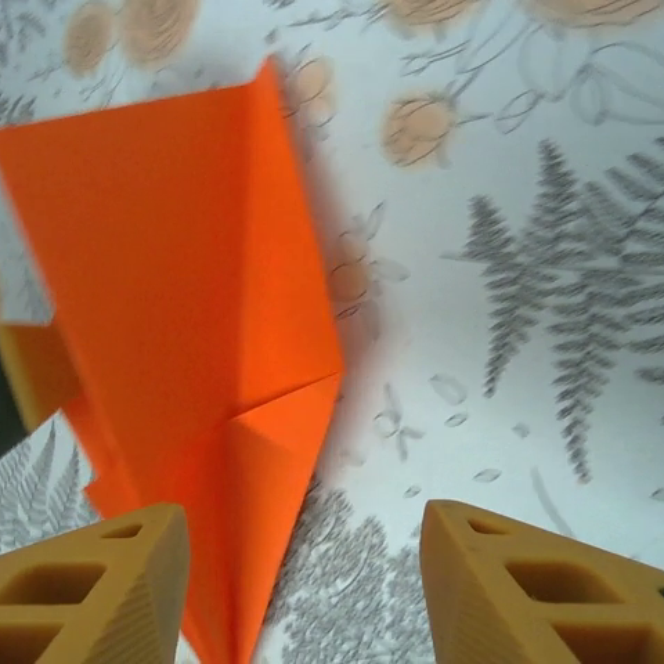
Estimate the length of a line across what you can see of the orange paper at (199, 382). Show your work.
Physical size ≈ 16.1 cm
Opposite edges: (131, 105), (260, 625)
Apparent size = √((260 − 131)² + (625 − 105)²) = 536 px
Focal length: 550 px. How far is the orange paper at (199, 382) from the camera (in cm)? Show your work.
Distance = focal length × physical size ÷ apparent size = 550 × 16.1 ÷ 536 = 16.5 cm
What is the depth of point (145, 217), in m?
0.149
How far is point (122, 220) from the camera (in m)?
0.145
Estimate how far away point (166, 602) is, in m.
0.082
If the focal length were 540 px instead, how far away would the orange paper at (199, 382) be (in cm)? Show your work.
Distance = focal length × physical size ÷ apparent size = 540 × 16.1 ÷ 536 = 16.2 cm
